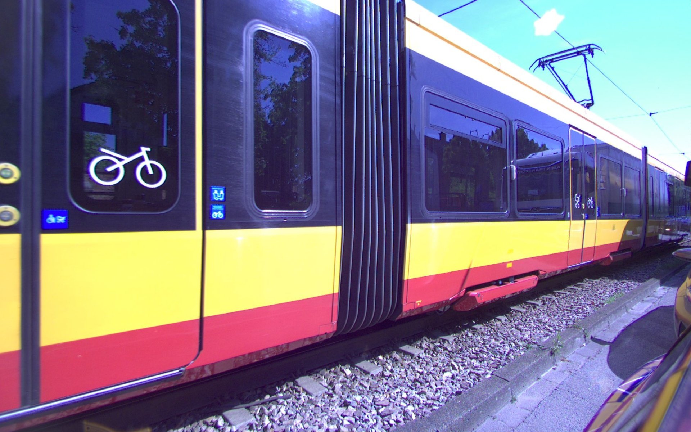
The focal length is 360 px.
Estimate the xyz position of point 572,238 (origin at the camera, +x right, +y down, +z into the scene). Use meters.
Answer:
(3.95, 0.44, 6.10)

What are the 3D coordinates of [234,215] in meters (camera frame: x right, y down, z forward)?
(-0.71, 0.03, 2.39)

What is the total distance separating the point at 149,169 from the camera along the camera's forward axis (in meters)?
1.90

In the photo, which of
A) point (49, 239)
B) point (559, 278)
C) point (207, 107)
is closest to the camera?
point (49, 239)

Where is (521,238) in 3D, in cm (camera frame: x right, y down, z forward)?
(245, 35, 486)

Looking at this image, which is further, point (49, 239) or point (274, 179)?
point (274, 179)

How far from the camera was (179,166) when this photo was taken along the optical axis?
199 centimetres

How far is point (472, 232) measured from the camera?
13.2 feet

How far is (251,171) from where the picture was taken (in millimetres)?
2471

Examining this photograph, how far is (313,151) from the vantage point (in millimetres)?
2777

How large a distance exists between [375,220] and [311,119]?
3.11 ft

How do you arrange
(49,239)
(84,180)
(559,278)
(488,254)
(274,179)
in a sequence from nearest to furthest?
(49,239) < (84,180) < (274,179) < (488,254) < (559,278)

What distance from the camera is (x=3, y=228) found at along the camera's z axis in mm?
1538

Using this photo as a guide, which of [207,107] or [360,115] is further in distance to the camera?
[360,115]

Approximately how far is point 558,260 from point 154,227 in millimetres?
6000

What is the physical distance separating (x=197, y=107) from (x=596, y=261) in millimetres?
8309

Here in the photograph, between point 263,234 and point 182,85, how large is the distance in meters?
1.04

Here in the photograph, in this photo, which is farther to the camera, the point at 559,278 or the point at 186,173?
the point at 559,278

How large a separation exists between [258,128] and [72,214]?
123 centimetres

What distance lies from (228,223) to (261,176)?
392mm

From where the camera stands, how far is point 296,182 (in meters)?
2.51

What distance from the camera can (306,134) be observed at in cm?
278

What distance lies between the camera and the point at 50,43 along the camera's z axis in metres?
1.65
